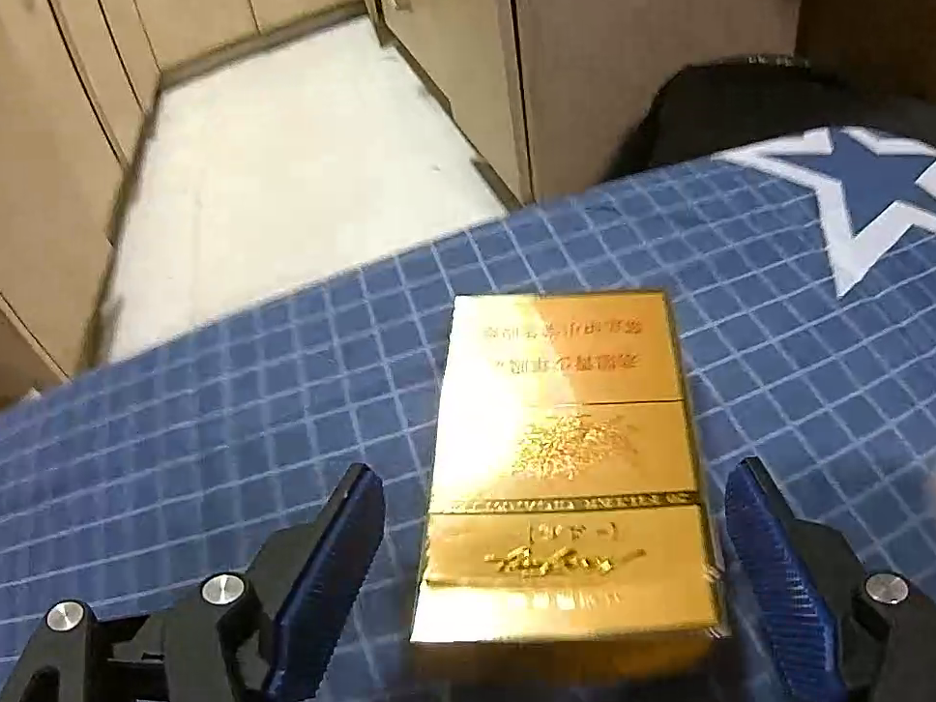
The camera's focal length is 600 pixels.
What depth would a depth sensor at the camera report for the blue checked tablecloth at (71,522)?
0.130 m
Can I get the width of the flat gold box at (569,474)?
0.053 m
